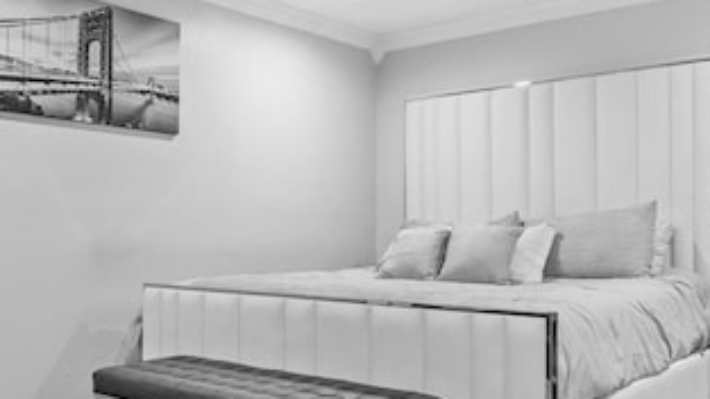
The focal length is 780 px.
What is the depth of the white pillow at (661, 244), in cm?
416.8
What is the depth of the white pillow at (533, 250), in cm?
391.6
